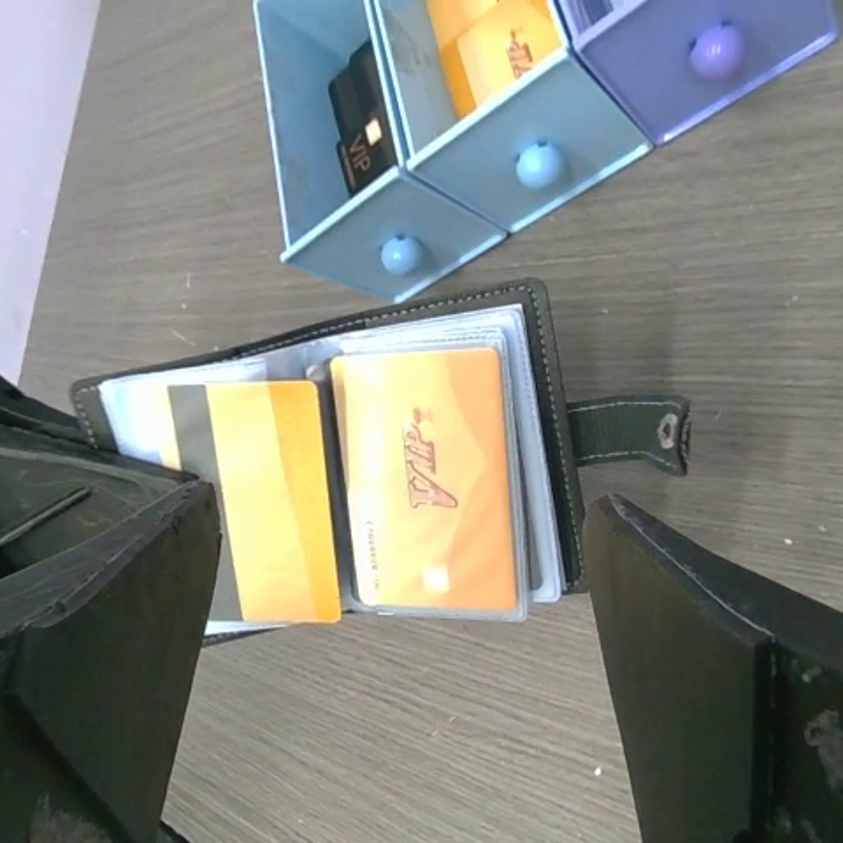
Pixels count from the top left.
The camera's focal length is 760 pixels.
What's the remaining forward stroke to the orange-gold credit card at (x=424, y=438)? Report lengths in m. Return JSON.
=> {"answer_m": 0.059}
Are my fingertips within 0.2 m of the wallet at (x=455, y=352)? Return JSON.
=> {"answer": true}
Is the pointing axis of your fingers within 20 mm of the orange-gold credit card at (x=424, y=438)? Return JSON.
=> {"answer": false}
